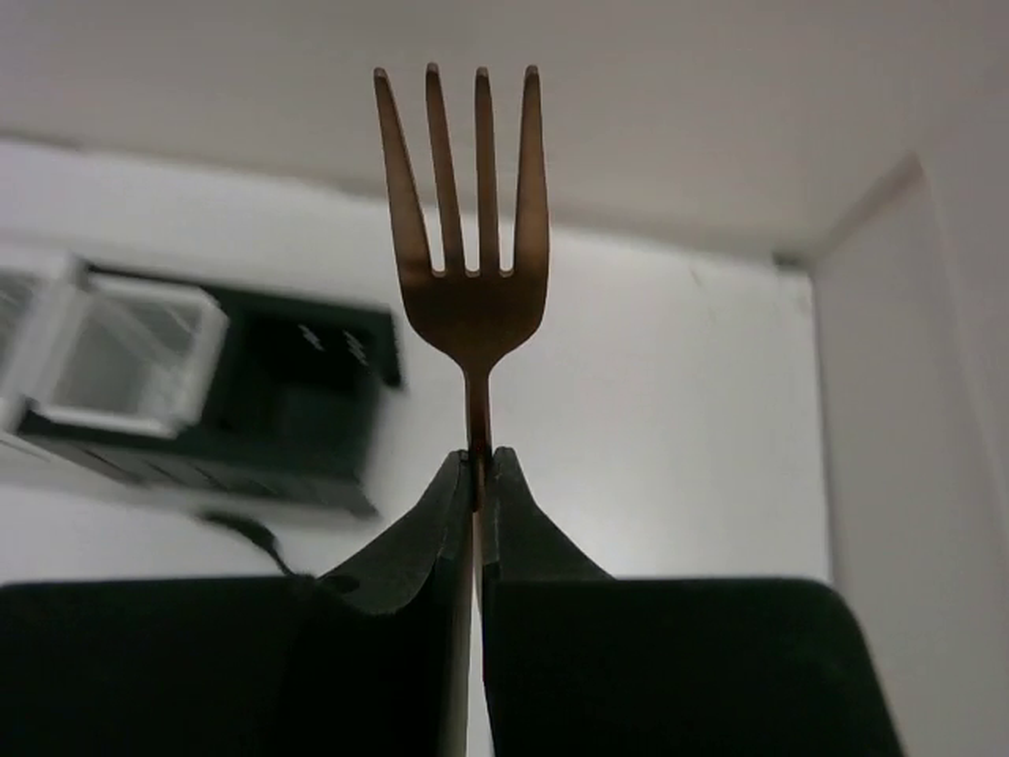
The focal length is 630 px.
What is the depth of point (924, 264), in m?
0.437
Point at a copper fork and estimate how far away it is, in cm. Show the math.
Pixel: (478, 314)
Edge pixels: (402, 292), (547, 276)
Apparent span = √((547 - 402)² + (292 - 276)²) = 146 px
Actual span ≈ 2.7 cm
Distance = focal length × actual span / apparent span = 630 × 2.7 / 146 = 11.7 cm
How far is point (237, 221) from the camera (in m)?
0.534
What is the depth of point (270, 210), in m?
0.541
